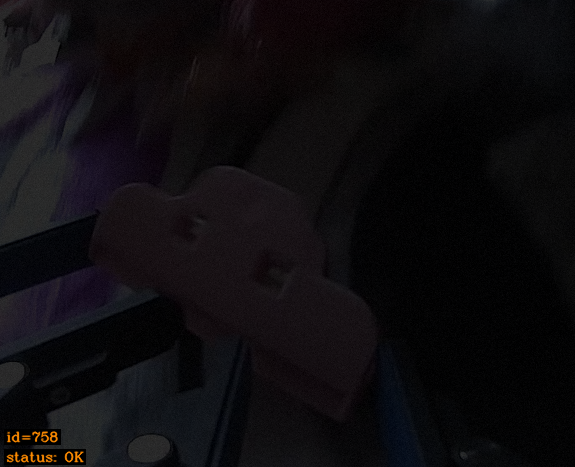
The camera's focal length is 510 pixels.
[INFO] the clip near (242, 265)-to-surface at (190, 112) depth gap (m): 0.087
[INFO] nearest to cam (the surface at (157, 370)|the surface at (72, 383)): surface at (72, 383)
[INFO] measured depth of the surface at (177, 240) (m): 0.140
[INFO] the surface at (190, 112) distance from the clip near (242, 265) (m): 0.111
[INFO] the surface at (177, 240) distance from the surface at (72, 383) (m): 0.049
